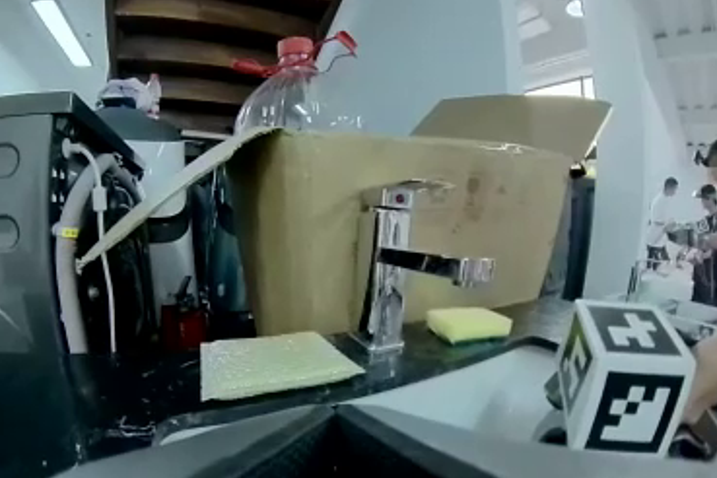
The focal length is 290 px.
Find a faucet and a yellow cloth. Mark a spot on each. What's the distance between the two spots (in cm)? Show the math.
Faucet: at (385, 265), depth ≈ 28.5 cm
Yellow cloth: at (274, 364), depth ≈ 23.5 cm
Offset in the image plane ≈ 13.0 cm
Depth offset = 28.5 − 23.5 = 5.0 cm
Distance = √(offset in the image plane² + depth offset²) = √(13.0² + 5.0²) = 13.9 cm
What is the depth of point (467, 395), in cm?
29.5
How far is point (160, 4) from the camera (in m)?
1.171
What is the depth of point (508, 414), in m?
0.308
